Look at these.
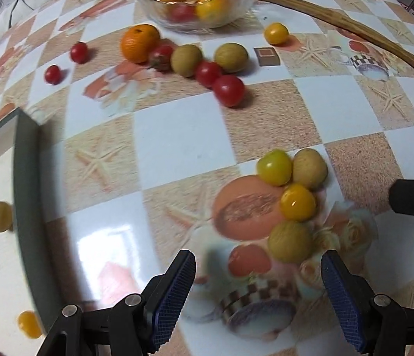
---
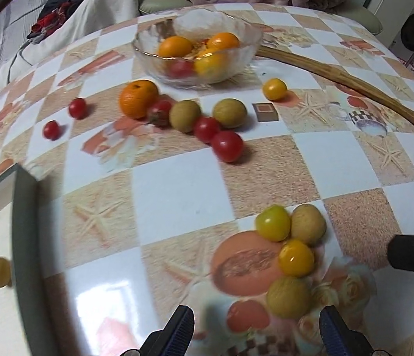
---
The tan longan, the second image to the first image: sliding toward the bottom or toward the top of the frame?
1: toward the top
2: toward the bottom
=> 1: toward the top
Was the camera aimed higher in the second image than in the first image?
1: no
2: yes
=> 2: yes
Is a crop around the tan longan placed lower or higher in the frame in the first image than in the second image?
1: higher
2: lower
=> 1: higher
